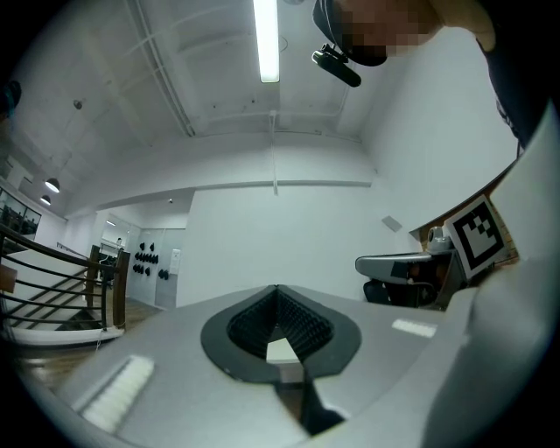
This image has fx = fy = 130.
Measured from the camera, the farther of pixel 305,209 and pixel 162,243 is pixel 162,243.
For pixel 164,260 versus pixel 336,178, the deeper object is pixel 164,260.
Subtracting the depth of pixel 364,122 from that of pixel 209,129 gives 0.31 m.
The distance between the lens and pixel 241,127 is 1.90 m.
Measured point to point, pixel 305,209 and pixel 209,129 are 2.22 m apart.
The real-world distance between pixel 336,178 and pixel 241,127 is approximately 1.75 m.
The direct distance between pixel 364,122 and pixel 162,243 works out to 4.41 m.
